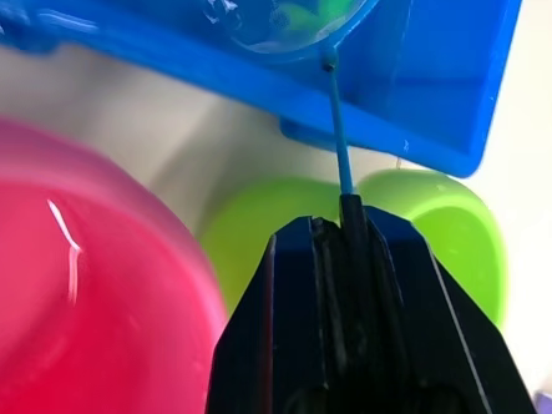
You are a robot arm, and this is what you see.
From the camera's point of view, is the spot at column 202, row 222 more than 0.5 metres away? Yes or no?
No
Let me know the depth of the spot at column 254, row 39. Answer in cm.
17.8 centimetres
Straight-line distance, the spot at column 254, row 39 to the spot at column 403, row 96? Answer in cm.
8.3 centimetres
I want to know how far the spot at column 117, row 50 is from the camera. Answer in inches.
4.3 inches
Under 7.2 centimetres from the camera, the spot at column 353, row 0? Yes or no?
No
